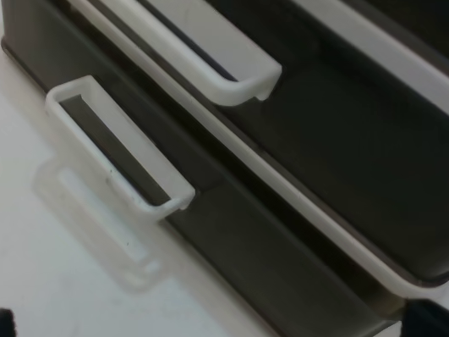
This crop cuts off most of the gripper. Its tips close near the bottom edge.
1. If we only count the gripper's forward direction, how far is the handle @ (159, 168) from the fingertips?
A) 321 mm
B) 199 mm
B
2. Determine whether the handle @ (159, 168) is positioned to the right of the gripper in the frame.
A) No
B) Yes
A
